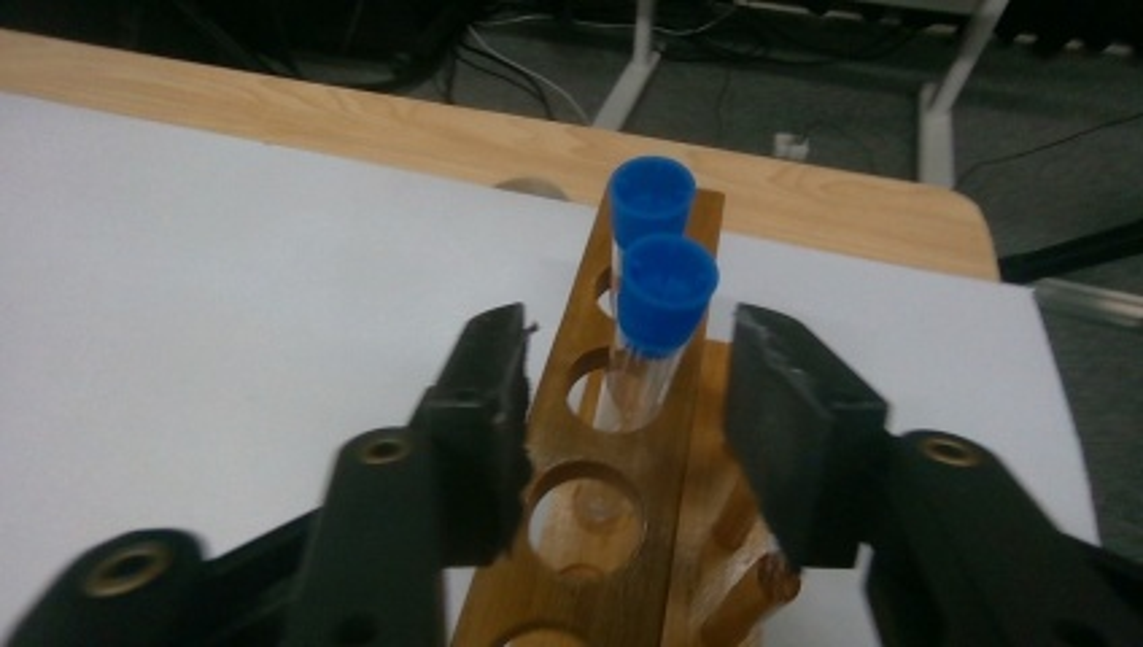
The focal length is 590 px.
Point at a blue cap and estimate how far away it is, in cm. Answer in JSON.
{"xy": [669, 262], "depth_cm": 9.9}
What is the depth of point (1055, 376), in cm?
23.2
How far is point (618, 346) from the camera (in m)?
0.111
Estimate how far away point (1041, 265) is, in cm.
103.5
